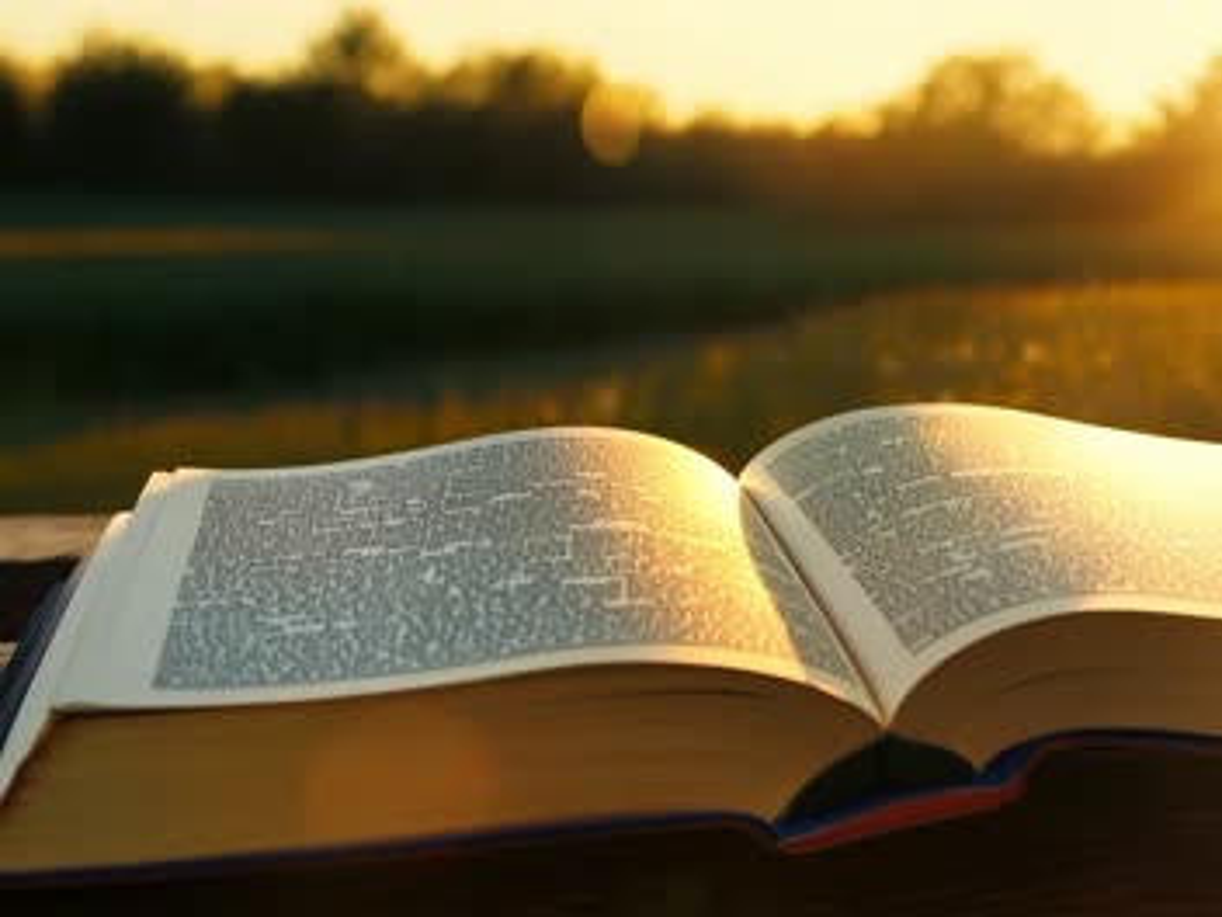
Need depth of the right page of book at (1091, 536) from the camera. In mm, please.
572 millimeters

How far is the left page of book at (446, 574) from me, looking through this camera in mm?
552 millimeters

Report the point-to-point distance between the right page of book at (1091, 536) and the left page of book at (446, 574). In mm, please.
129 millimeters

